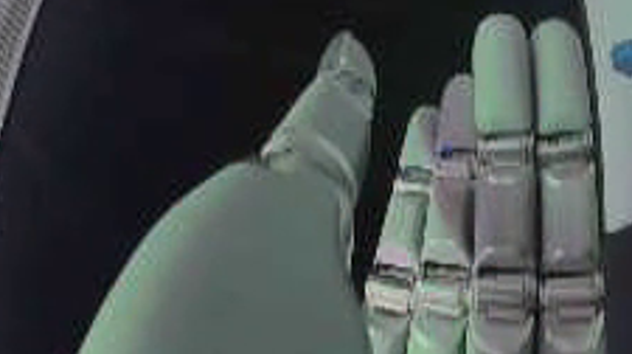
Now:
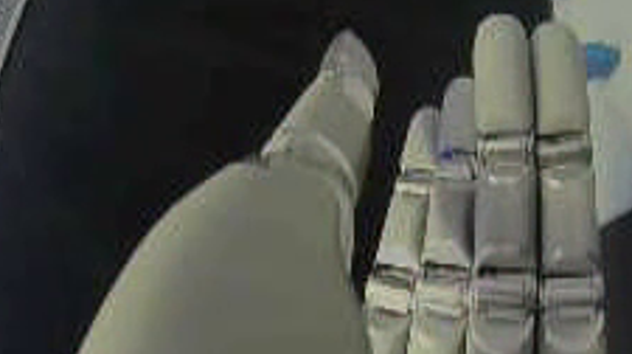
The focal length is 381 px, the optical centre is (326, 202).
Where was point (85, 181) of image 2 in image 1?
[103, 182]
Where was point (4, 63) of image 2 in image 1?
[18, 66]
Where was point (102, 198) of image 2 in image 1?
[121, 198]
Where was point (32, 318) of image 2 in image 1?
[51, 320]
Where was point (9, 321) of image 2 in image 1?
[29, 323]
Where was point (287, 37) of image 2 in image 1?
[305, 34]
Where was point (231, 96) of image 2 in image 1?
[250, 94]
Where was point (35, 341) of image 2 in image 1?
[54, 342]
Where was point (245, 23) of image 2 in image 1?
[262, 20]
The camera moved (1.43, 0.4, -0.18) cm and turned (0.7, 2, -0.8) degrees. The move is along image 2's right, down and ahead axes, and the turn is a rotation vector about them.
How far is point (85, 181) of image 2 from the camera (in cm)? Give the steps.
Same point in image 1: (103, 182)
Lens distortion: too large to triangulate
Estimated depth ≈ 80.0 cm
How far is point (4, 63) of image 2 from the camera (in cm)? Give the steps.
Same point in image 1: (18, 66)
Lens distortion: too large to triangulate
Estimated depth ≈ 96.9 cm
